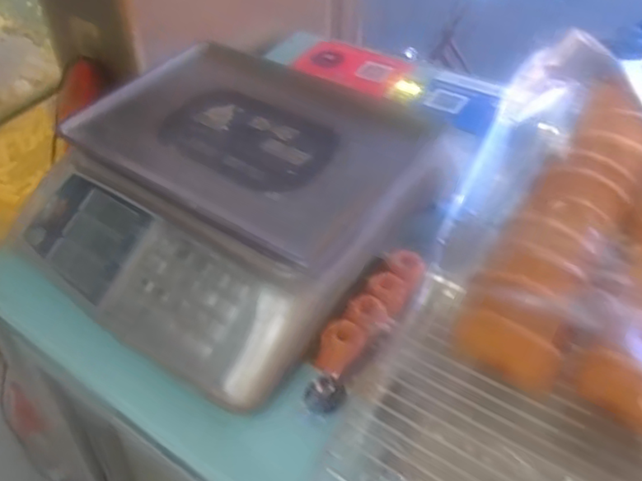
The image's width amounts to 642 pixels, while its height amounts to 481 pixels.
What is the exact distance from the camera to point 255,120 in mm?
611

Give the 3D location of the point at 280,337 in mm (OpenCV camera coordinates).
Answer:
(-33, 77, 491)

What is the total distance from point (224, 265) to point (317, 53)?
0.471m

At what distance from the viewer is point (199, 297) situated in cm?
50.5

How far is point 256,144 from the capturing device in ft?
1.912

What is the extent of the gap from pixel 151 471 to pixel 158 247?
44.2 cm

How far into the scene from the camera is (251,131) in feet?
1.961

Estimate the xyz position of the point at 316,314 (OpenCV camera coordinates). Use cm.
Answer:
(-0.5, 6.0, 50.3)

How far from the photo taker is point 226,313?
1.622 feet

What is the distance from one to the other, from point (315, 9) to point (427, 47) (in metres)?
1.112

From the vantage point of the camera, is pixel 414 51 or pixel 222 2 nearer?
pixel 222 2

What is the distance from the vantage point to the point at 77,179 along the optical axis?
56.7 cm

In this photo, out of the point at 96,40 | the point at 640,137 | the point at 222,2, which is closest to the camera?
the point at 640,137

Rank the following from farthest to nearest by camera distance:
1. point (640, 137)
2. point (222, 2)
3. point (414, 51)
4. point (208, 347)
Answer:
point (414, 51) > point (222, 2) > point (640, 137) > point (208, 347)

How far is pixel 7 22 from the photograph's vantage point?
118.4cm

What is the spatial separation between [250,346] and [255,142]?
20.5cm

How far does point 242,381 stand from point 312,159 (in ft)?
0.705

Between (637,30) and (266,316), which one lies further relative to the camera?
(637,30)

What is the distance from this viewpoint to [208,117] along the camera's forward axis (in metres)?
0.607

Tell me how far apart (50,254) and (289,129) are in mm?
266

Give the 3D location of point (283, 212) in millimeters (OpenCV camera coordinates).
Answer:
(-33, -24, 520)

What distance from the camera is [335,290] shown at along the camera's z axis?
0.511 metres

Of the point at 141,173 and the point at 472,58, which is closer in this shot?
the point at 141,173
